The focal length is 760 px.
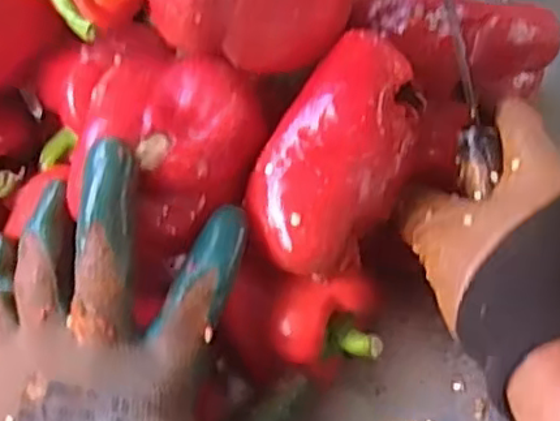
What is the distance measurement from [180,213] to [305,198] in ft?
0.19

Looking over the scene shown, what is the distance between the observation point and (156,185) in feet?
1.11

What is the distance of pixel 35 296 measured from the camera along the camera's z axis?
335mm

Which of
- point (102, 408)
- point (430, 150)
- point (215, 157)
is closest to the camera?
point (102, 408)

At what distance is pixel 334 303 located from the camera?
1.214 feet

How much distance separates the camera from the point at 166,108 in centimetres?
35.8

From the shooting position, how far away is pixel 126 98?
1.202 feet

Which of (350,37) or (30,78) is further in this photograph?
(30,78)

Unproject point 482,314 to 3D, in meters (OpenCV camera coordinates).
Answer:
(0.090, 0.047, 0.335)

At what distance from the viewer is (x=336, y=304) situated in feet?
1.22

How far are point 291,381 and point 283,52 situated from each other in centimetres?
15.5

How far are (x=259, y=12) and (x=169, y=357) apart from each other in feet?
0.52

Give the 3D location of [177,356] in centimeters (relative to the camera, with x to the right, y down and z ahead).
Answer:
(-4.3, 6.2, 32.5)

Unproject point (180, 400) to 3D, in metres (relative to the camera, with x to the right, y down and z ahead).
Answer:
(-0.042, 0.081, 0.326)

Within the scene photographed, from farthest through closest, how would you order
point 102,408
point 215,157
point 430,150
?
point 430,150
point 215,157
point 102,408

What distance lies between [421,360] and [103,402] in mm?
182

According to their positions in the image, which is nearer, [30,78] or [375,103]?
[375,103]

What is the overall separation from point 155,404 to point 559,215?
0.20m

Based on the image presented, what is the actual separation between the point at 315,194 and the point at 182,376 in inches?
3.88

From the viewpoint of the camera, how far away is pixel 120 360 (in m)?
0.32

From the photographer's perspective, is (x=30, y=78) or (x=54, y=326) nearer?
(x=54, y=326)

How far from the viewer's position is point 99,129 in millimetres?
356

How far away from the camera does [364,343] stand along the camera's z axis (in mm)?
358
